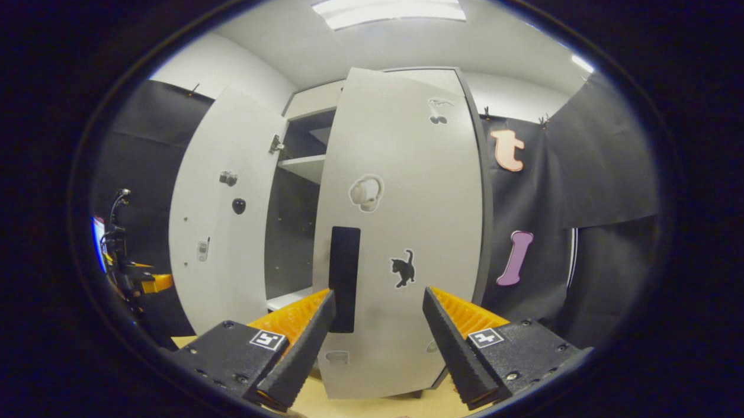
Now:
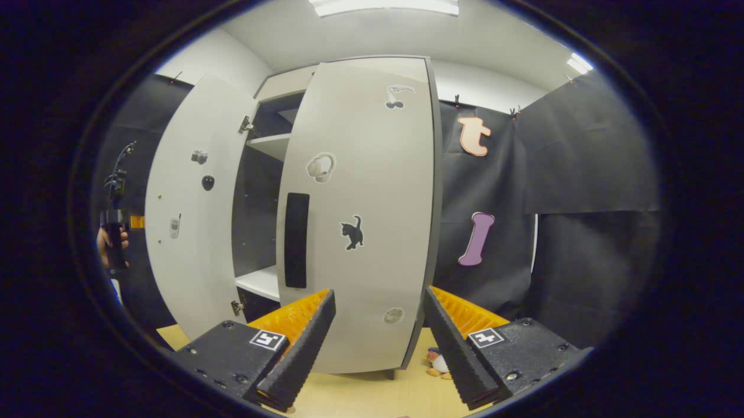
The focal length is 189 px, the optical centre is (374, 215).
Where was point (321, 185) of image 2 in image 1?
[368, 213]
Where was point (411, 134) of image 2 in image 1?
[458, 154]
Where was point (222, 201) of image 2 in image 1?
[254, 225]
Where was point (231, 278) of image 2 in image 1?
[263, 301]
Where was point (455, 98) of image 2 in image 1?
[485, 110]
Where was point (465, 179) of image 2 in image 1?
[502, 197]
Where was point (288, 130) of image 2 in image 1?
[322, 151]
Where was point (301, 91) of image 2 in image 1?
[332, 108]
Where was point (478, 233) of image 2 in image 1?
[517, 252]
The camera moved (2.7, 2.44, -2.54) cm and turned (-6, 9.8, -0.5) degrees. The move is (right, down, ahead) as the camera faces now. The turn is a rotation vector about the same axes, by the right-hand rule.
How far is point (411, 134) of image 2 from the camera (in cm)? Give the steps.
Match in image 1: (458, 154)
Lens distortion: too large to triangulate
Estimated depth ≈ 33.4 cm
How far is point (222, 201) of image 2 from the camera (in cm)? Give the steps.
Match in image 1: (254, 225)
Lens distortion: too large to triangulate
Estimated depth ≈ 33.9 cm
